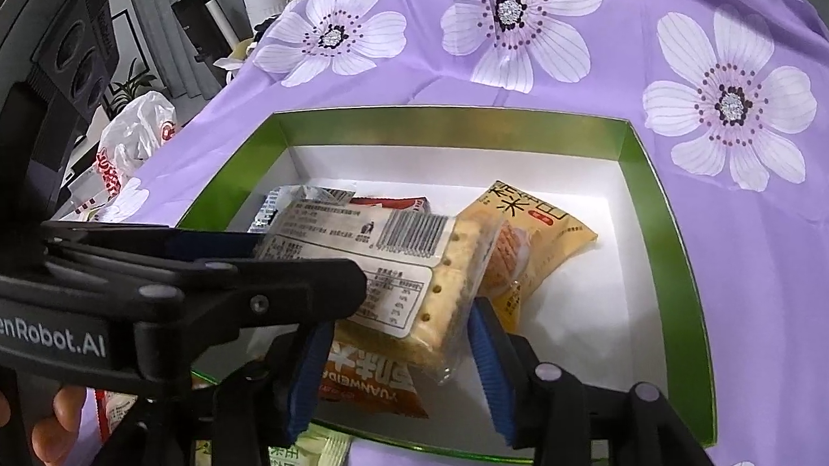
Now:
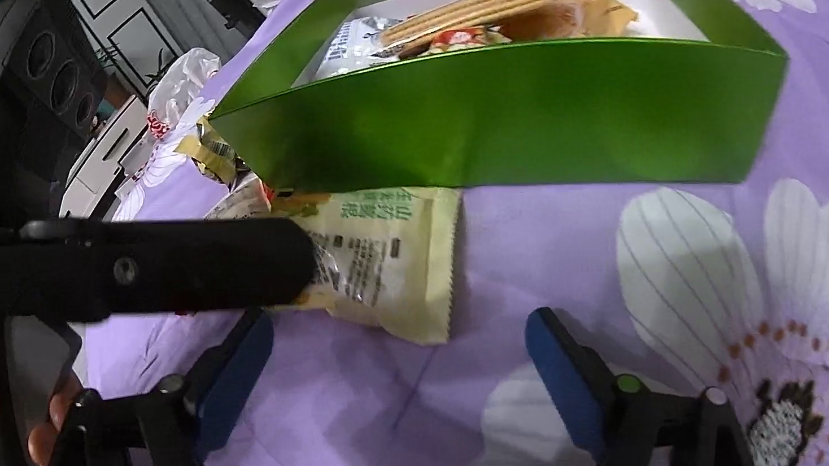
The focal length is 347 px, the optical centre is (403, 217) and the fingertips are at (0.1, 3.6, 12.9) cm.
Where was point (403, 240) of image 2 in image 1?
out of view
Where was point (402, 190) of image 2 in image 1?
[293, 445]
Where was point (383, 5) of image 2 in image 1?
[323, 151]
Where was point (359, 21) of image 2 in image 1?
[291, 182]
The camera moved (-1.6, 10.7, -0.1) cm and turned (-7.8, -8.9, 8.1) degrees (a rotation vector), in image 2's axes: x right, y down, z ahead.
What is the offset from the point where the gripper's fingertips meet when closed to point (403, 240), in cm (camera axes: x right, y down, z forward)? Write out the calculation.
In image 1: out of view, so can't triangulate
Depth by eye ≈ 13.9 cm
Right of the camera = (x − centre x) × depth / focal length = (403 − 403) × 13.9 / 347 = 0.0 cm
Down from the camera = (y − centre y) × depth / focal length = (240 − 217) × 13.9 / 347 = 0.9 cm
Offset = (right, down, depth) − fingertips = (0.0, 0.9, 13.9) − (0.1, 3.6, 12.9) = (-0.1, -2.7, 1.0) cm
Between the fingers? no
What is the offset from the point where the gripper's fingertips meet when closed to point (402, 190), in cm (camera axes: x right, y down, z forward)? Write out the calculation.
In image 1: (293, 445)
Lens distortion: too large to triangulate
Depth by eye ≈ 15.5 cm
Right of the camera = (x − centre x) × depth / focal length = (402 − 403) × 15.5 / 347 = 0.0 cm
Down from the camera = (y − centre y) × depth / focal length = (190 − 217) × 15.5 / 347 = -1.2 cm
Offset = (right, down, depth) − fingertips = (0.0, -1.2, 15.5) − (0.1, 3.6, 12.9) = (-0.1, -4.8, 2.6) cm
Between the fingers? no
